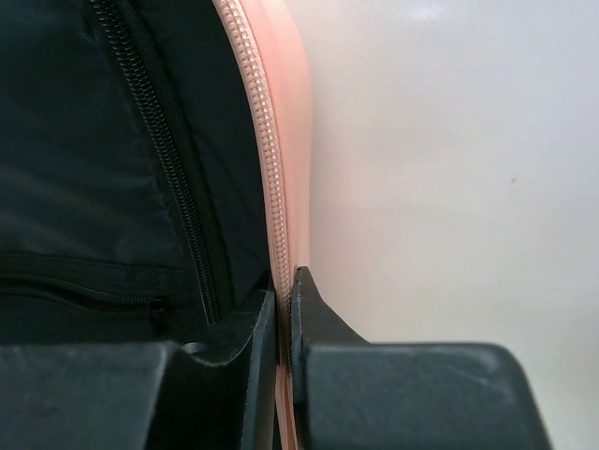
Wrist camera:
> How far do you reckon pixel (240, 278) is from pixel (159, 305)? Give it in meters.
about 0.053 meters
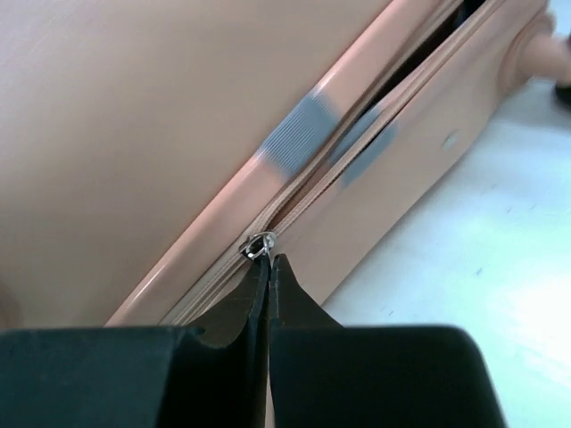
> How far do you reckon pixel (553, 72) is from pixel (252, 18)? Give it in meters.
about 0.186 meters
